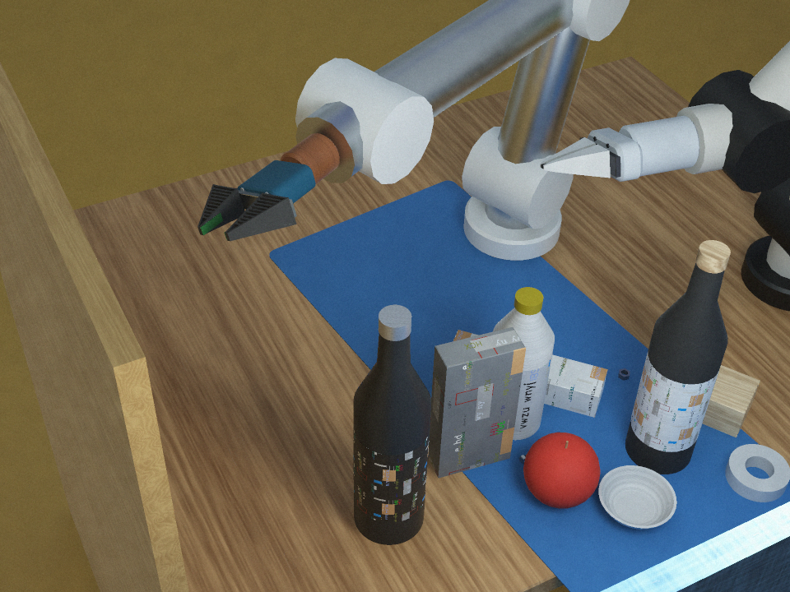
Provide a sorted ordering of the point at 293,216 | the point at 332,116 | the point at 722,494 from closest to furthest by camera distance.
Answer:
1. the point at 293,216
2. the point at 332,116
3. the point at 722,494

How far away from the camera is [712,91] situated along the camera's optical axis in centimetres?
124.1

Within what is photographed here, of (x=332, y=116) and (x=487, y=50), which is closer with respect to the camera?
(x=332, y=116)

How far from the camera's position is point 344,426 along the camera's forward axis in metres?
1.31

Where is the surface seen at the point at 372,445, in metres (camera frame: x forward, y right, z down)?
(1.085, -0.022, 0.145)

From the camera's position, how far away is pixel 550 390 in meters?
1.32

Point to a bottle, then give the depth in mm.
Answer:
[391,437], 1070 mm

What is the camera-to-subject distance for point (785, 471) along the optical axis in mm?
1249

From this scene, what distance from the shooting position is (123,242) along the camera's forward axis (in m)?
1.54

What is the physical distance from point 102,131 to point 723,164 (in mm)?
2001

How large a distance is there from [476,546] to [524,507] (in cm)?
7.5

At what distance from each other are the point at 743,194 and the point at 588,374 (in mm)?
496

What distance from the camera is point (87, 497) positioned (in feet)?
4.44

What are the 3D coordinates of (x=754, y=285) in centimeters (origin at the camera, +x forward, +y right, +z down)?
(147.9, 47.4, -1.4)

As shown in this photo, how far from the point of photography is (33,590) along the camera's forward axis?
1.89 metres

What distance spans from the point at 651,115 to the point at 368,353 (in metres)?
0.70

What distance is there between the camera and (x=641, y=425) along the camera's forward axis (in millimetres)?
1238

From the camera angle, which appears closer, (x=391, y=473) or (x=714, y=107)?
(x=391, y=473)
